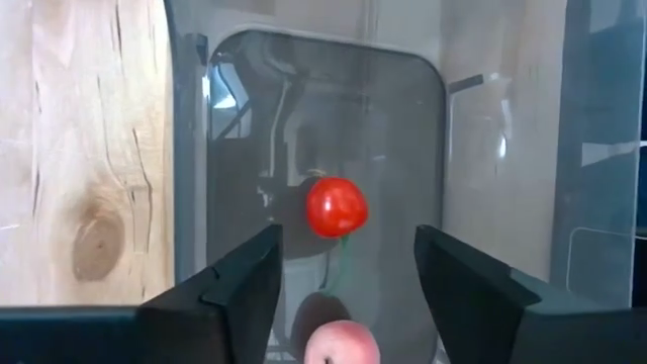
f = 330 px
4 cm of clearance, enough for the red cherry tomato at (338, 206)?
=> yes
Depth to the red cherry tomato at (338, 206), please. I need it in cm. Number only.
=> 13.6
